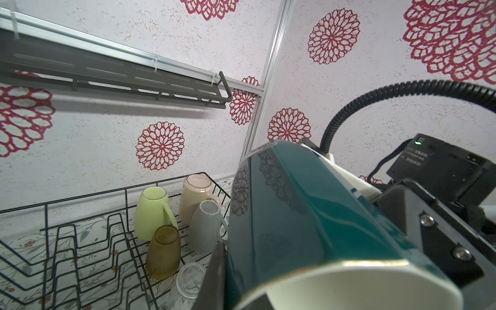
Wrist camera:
[request] Moving the amber tumbler at [164, 247] horizontally to reach the dish rack at [76, 265]: right or left? Return JSON.
[reply] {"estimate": "left"}
[request] Hey, quick question: would the amber tumbler at [164, 247] be narrow enough for the gripper if the fingers open to 0.03 meters? Return JSON.
[reply] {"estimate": false}
